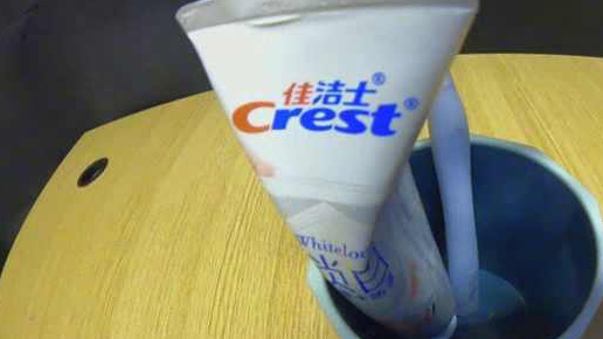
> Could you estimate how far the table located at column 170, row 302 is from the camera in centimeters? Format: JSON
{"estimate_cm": 27.2}
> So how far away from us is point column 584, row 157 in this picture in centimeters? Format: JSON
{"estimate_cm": 24.9}
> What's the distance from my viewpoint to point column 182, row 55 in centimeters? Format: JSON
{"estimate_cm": 45.2}
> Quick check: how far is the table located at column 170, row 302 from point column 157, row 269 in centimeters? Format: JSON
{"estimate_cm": 4.2}
